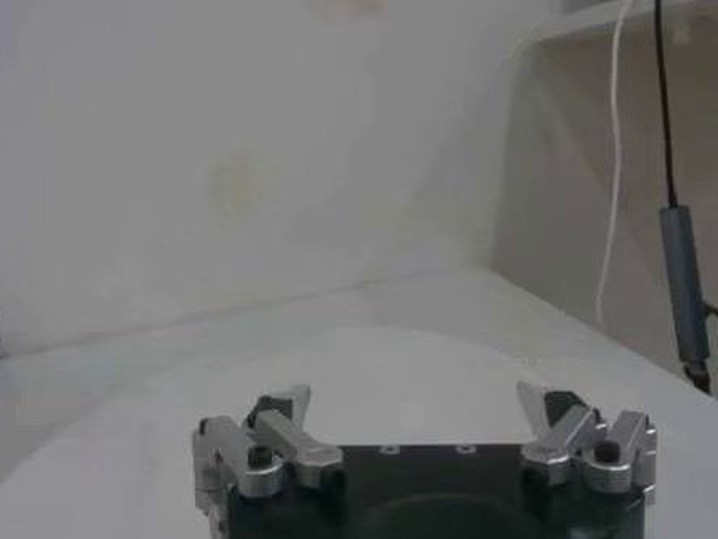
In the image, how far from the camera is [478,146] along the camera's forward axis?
62.3cm

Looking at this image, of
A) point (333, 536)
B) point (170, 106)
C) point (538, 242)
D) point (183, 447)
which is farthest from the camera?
point (538, 242)

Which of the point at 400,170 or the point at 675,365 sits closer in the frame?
the point at 400,170

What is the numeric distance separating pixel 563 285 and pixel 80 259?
578mm

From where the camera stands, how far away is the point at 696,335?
0.393 m

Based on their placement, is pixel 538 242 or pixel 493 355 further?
pixel 538 242

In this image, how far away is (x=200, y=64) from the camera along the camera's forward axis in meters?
0.537

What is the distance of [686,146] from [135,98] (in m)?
0.678

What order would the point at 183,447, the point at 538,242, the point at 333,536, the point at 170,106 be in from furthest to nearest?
1. the point at 538,242
2. the point at 170,106
3. the point at 183,447
4. the point at 333,536

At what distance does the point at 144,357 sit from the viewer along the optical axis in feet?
1.650

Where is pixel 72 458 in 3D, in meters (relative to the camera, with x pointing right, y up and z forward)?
(-0.173, -0.114, 0.327)

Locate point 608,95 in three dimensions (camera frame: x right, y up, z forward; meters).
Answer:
(0.313, 0.218, 0.641)

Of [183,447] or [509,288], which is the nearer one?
[183,447]

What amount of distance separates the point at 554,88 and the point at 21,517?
641 millimetres

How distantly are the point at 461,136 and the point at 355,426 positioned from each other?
0.395m

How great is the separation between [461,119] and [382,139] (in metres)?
0.098

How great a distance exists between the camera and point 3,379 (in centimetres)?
49.6

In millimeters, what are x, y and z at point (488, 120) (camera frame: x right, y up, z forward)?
(154, 176, 618)

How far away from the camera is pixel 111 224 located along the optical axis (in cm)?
55.2

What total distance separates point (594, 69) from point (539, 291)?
285mm

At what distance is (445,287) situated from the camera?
58.8 cm

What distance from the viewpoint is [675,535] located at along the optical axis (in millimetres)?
230

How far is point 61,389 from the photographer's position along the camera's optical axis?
0.460 metres
